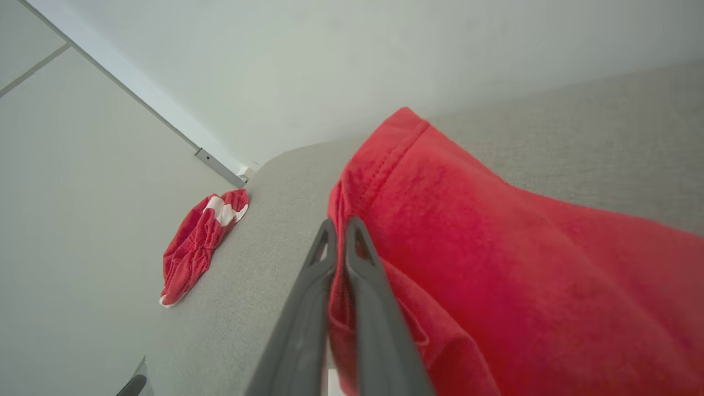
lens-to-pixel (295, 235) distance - 33 cm.
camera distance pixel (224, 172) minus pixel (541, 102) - 92 cm.
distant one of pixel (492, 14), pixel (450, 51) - Pixel (450, 51).
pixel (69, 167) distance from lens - 79 cm.
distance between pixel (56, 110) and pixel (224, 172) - 55 cm.
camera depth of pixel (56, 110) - 77 cm.
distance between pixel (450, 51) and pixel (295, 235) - 40 cm.
